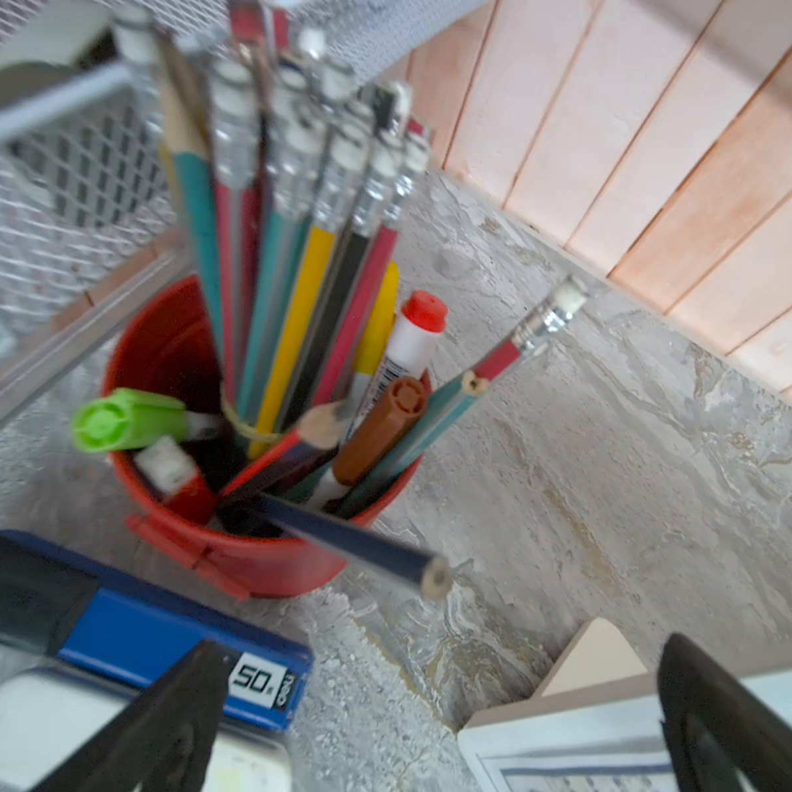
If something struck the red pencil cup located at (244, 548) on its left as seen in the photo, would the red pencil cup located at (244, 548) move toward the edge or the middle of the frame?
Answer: The middle
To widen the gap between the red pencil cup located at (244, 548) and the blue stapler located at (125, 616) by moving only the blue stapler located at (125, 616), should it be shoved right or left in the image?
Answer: Left
